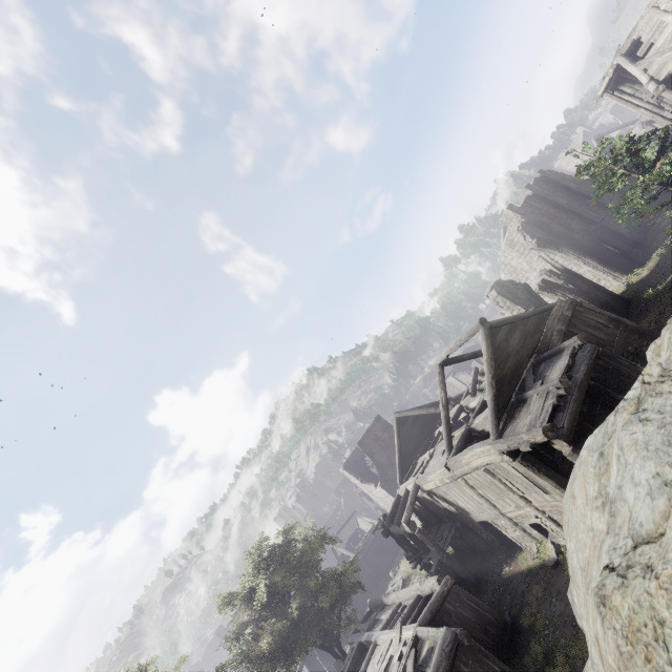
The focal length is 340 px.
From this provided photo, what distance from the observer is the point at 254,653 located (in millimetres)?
19469

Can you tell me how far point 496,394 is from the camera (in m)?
13.5

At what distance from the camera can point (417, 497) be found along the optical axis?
2183 centimetres

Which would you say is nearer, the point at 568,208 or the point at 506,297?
the point at 506,297

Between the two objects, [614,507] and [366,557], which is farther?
[366,557]

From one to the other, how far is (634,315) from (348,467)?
97.2 feet

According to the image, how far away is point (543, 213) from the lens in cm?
3162

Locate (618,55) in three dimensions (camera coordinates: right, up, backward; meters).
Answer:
(19.78, 19.63, -23.48)

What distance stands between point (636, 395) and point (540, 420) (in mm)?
8852

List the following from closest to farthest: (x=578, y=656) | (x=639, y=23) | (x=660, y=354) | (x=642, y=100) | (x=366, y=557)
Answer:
1. (x=660, y=354)
2. (x=578, y=656)
3. (x=639, y=23)
4. (x=642, y=100)
5. (x=366, y=557)

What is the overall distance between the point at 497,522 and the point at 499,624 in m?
4.12

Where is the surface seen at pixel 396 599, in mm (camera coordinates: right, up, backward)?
(3086, -13442, -17172)

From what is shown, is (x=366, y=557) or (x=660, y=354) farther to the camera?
(x=366, y=557)

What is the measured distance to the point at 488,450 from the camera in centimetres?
1295

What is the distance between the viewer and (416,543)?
67.7 feet

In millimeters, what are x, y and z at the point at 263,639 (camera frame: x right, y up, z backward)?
(-4272, -17797, -19672)

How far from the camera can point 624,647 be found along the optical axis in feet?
6.56

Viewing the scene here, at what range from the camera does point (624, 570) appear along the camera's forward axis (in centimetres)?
236

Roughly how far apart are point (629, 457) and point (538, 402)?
400 inches

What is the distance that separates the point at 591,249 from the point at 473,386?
18.0 m

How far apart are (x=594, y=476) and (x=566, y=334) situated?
572 inches

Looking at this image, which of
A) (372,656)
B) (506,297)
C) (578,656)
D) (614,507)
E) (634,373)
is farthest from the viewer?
(506,297)

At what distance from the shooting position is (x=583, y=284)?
2506cm
